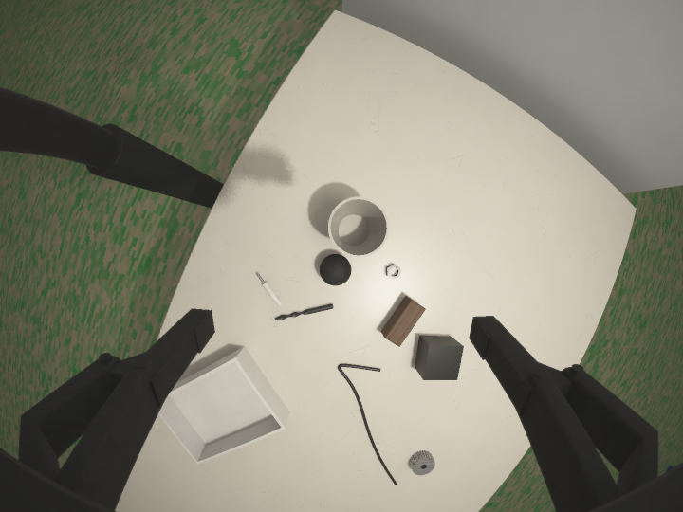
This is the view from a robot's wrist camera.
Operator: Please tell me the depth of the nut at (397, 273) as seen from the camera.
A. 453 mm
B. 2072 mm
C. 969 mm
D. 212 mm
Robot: A. 453 mm
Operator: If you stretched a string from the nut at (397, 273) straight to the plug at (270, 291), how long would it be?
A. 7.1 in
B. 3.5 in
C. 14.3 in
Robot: A. 7.1 in
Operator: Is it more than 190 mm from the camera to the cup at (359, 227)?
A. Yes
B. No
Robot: A. Yes
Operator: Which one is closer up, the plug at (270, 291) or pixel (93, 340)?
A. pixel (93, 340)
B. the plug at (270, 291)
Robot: B. the plug at (270, 291)
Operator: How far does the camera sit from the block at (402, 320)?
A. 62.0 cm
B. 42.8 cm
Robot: B. 42.8 cm
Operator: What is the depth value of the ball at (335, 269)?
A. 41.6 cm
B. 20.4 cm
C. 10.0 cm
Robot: A. 41.6 cm
